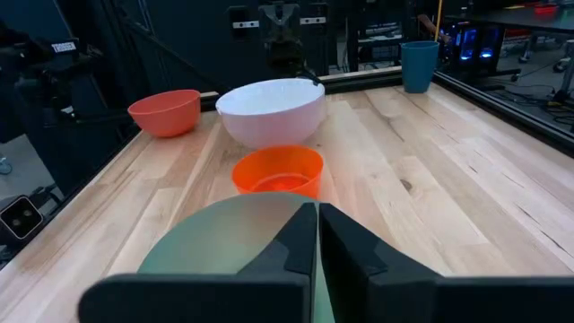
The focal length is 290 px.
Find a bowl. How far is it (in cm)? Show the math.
Location: (164, 113)
Edges: (135, 121), (199, 108)
Apparent size = √((199 − 135)² + (121 − 108)²) = 65 px
Physical size ≈ 12.5 cm
Distance from the camera = focal length × physical size ÷ apparent size = 290 × 12.5 ÷ 65 = 55.8 cm
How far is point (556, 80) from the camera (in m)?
3.29
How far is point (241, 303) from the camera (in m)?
0.04
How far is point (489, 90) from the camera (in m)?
3.28
